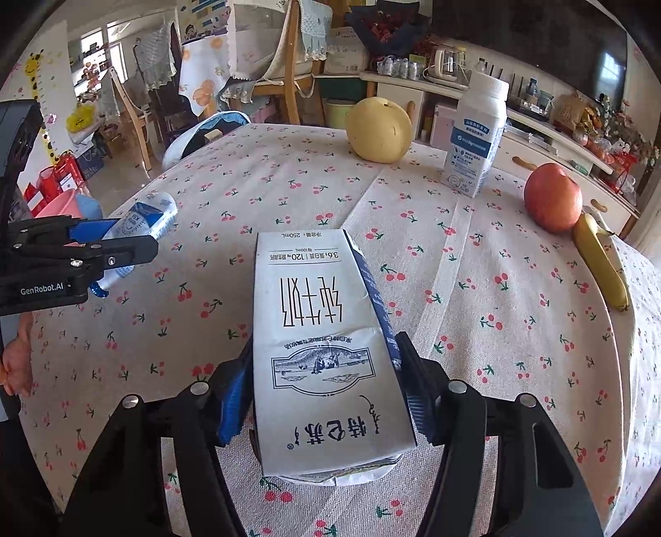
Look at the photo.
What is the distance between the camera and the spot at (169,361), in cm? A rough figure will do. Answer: approx. 13 centimeters
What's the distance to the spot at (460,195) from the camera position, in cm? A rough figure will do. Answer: approx. 24 centimeters
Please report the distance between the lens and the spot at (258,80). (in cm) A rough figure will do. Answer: approx. 102 centimeters
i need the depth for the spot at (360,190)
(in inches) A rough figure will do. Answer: approx. 9 inches
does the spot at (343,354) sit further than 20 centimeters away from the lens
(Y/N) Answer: N
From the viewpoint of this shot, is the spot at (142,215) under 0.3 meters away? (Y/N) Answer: Y
